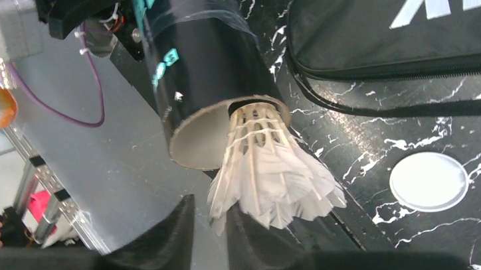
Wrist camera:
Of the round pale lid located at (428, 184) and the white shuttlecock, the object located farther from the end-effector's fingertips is the round pale lid.
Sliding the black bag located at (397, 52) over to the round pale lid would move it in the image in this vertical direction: down.
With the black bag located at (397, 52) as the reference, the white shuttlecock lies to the left in the picture.
